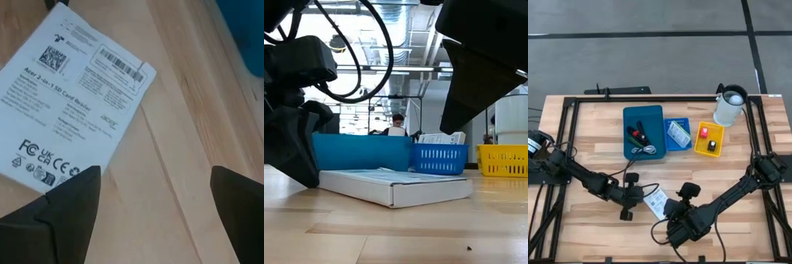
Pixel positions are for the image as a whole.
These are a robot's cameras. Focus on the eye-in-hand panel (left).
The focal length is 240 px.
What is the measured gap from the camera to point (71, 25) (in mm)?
162

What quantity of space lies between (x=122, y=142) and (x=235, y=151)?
0.380 ft

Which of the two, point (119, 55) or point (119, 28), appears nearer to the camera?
point (119, 55)

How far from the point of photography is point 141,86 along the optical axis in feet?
0.58

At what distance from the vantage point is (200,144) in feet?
0.68

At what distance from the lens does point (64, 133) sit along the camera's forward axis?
14.6 cm

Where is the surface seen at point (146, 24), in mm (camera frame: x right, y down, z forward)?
(13, -94, 207)

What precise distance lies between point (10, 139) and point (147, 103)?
0.10m

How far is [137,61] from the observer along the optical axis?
0.18m

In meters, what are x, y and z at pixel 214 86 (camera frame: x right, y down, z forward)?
(0.080, -0.044, 0.228)

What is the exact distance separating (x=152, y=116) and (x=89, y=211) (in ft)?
0.38

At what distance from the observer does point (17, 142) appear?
135 mm

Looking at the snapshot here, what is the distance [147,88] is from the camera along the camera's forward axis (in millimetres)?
186

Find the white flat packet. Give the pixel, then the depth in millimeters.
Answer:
(49, 103), 145 millimeters

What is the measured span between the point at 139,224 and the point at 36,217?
0.12 meters

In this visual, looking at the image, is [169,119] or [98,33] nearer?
[98,33]

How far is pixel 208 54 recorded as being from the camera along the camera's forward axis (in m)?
0.23
